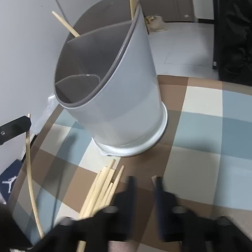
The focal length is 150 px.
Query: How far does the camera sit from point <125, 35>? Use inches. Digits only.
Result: 4.3
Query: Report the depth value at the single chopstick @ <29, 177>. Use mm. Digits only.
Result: 146
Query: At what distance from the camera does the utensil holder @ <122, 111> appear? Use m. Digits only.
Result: 0.131
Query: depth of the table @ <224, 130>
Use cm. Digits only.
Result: 16.4
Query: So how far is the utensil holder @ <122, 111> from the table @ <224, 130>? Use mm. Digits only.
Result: 139
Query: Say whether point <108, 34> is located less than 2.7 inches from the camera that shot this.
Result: No
